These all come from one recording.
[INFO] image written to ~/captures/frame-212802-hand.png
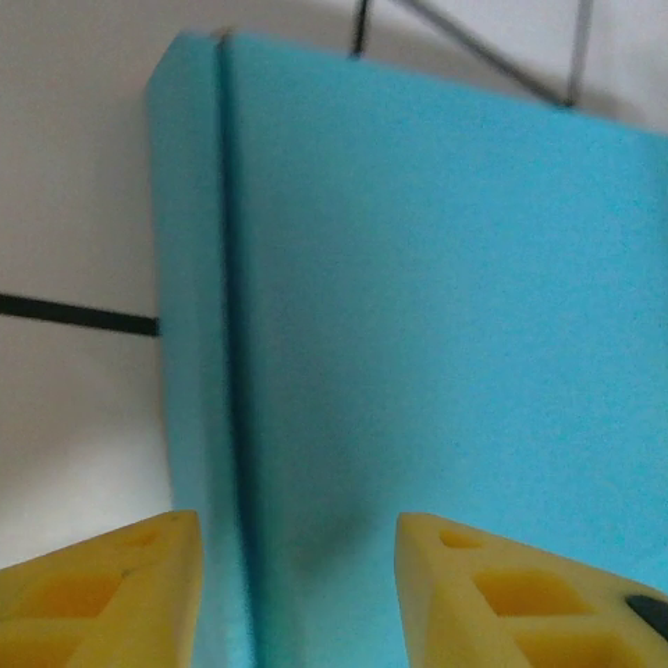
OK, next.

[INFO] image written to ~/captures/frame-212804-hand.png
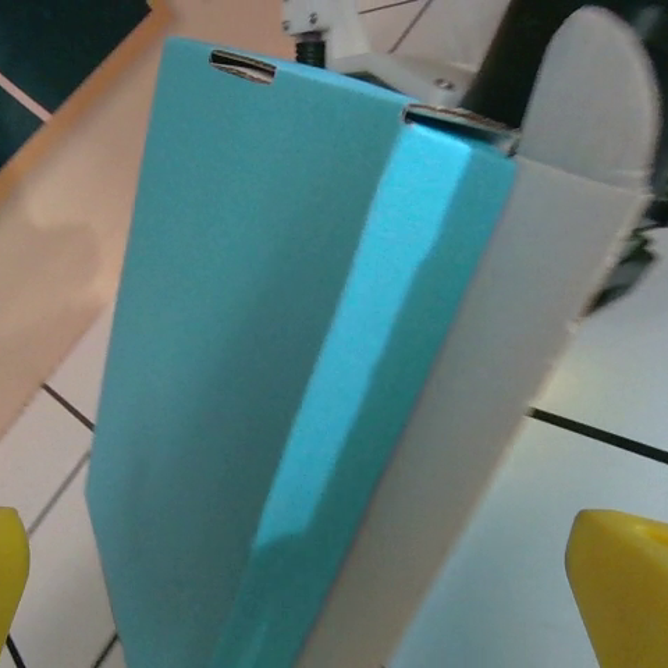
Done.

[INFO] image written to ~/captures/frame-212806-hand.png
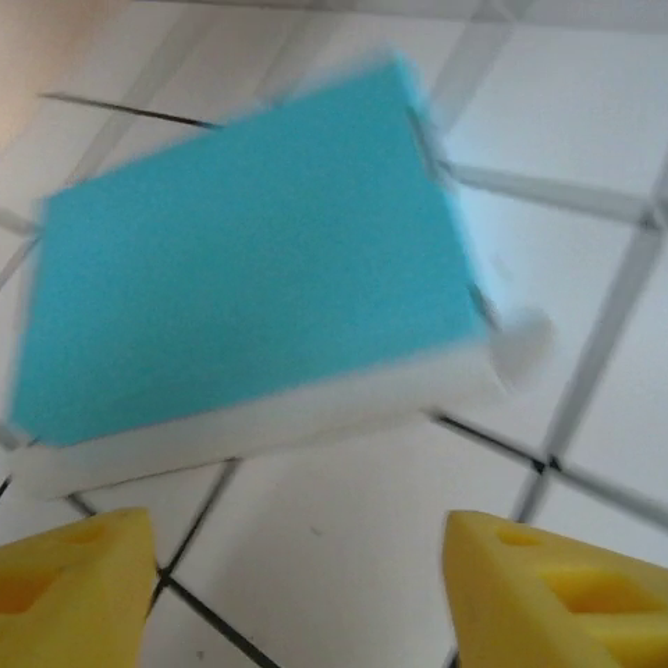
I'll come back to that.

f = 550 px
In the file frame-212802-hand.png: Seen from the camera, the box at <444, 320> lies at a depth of 11.8 cm.
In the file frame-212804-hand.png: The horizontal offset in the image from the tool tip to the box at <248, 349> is 1.1 cm to the left.
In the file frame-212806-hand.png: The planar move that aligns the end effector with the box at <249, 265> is 1.8 cm to the left and 0.1 cm up.
